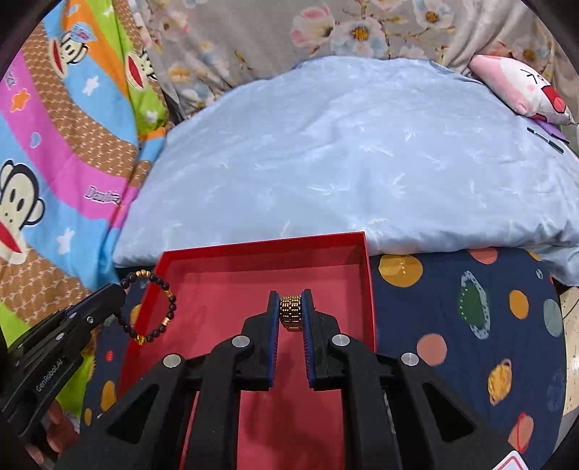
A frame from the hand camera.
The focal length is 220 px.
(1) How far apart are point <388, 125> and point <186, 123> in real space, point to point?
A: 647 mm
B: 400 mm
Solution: A
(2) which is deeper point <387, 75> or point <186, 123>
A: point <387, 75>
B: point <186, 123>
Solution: B
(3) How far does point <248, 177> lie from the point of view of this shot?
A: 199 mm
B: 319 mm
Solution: B
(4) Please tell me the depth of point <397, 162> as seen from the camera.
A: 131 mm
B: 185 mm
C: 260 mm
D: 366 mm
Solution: C
